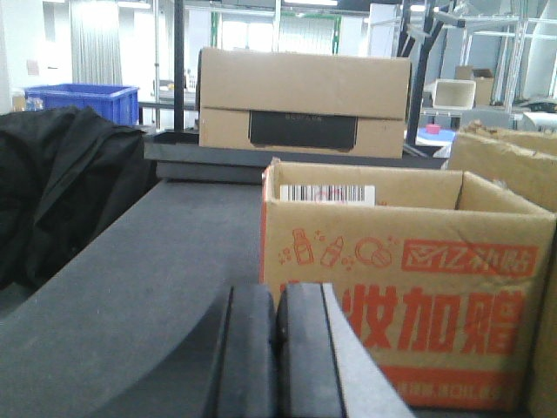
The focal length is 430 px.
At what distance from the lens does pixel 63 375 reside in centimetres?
35.5

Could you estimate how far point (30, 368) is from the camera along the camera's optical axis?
0.363 meters

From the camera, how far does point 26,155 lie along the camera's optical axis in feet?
3.799

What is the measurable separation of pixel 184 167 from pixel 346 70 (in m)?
0.424

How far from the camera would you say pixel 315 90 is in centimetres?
90.5

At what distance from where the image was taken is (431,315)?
314 millimetres

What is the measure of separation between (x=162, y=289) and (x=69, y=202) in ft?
2.577

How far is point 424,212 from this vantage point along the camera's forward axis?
0.296 m

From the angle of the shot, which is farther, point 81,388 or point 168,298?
point 168,298

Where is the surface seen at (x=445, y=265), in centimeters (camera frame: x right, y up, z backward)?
(12.5, -5.3, -30.4)

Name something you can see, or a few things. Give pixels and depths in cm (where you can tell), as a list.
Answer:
- black cloth [60, 191]: 113.2 cm
- dark label [303, 131]: 95.6 cm
- blue crate [83, 97]

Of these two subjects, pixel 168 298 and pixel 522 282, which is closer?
pixel 522 282

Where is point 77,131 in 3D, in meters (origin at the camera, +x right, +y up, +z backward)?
(-0.534, 0.164, -1.208)

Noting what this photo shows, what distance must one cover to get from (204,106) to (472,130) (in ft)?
1.913

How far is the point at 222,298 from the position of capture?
98 mm

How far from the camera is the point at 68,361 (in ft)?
1.225

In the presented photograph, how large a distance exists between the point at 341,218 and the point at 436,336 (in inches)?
4.60

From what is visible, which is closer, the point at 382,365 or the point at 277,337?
the point at 277,337
